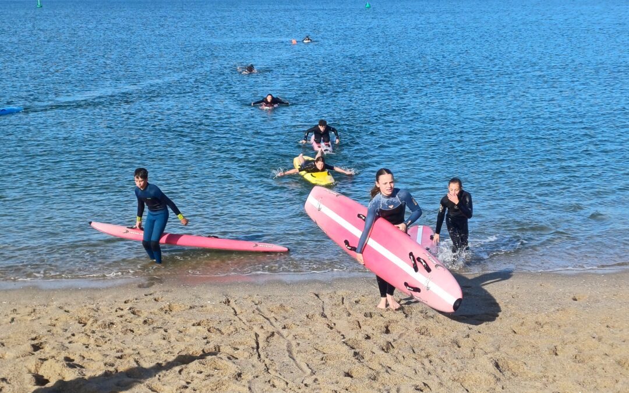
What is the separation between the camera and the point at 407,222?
9.14m

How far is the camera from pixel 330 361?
7.68 metres

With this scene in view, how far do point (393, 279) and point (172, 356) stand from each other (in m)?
3.20

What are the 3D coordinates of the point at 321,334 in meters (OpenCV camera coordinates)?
(0.09, 1.81, 8.49)

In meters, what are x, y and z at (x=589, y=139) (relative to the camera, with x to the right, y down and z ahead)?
(9.33, -1.94, 21.94)

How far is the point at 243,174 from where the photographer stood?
1861 centimetres

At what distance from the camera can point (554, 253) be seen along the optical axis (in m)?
12.4

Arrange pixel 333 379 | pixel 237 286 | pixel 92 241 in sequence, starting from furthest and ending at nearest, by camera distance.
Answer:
pixel 92 241, pixel 237 286, pixel 333 379

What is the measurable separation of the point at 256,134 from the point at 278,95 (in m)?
7.83

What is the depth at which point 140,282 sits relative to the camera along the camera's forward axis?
11.2 m

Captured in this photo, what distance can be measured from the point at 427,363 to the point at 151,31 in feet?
224

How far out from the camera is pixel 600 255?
12250mm

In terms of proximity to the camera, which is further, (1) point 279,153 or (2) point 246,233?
(1) point 279,153

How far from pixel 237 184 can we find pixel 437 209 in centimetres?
550

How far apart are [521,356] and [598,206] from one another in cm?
877

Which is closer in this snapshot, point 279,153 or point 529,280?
point 529,280

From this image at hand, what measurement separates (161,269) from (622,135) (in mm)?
17373

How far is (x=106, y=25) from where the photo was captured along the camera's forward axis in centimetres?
7781

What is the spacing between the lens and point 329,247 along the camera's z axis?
12.9 m

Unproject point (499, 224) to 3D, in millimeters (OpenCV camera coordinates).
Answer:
(4061, 614, 14211)

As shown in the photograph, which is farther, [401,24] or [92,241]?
[401,24]

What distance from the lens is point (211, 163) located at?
19.6 m

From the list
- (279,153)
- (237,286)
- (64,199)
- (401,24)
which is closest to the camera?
(237,286)
